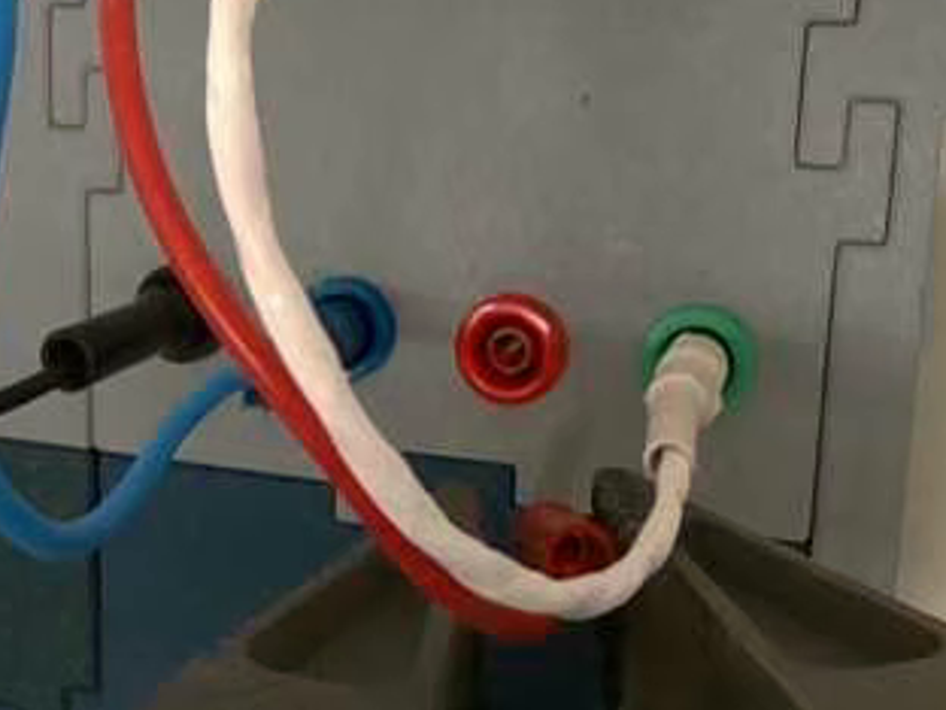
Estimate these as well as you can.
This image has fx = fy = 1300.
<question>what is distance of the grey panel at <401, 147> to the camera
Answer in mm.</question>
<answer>163 millimetres</answer>
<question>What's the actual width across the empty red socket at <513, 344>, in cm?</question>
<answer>1.4 centimetres</answer>
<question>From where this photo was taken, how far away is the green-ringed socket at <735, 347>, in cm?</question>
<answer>15.4 centimetres</answer>
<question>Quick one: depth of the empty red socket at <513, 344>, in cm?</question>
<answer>16.2 centimetres</answer>
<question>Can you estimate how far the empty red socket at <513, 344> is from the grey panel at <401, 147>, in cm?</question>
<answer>2.9 centimetres</answer>
